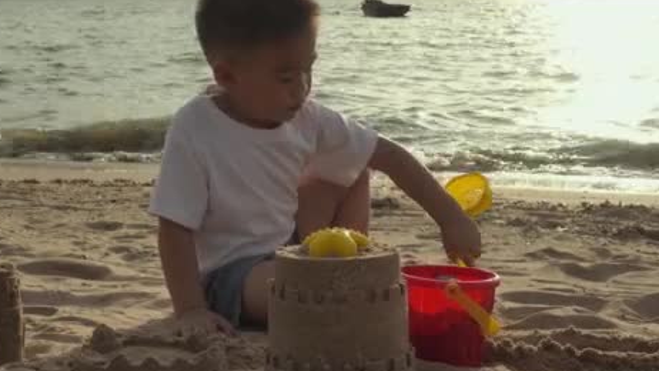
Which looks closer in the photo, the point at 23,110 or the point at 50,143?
the point at 50,143

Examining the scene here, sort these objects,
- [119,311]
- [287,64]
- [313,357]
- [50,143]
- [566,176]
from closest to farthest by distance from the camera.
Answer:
[313,357]
[287,64]
[119,311]
[566,176]
[50,143]

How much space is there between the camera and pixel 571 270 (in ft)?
12.9

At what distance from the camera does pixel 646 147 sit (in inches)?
331

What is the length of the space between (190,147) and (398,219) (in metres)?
2.34

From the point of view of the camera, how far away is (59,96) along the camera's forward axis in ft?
41.8

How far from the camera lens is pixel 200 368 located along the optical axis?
2393 millimetres

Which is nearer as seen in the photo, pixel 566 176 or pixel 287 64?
pixel 287 64

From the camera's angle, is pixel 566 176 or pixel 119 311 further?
pixel 566 176

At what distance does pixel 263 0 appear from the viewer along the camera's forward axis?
2583mm

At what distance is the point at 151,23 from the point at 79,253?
31.5 m

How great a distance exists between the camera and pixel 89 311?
10.5 ft

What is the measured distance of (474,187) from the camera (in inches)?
134

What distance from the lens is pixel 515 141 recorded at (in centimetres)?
909

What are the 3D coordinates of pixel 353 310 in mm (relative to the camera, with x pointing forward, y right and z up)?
(2071, 46, -243)

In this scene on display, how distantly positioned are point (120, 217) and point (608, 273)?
2.32 metres

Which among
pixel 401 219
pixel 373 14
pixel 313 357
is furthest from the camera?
pixel 373 14

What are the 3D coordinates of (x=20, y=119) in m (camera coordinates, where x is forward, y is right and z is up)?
(10.71, -3.13, 0.67)

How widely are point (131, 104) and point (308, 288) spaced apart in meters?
10.1

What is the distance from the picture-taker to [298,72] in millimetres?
2647

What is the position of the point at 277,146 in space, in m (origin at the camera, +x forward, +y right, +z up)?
(3.03, -0.15, 0.11)

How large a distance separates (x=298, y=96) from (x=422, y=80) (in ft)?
41.5

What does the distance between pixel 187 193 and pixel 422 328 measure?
2.53 ft
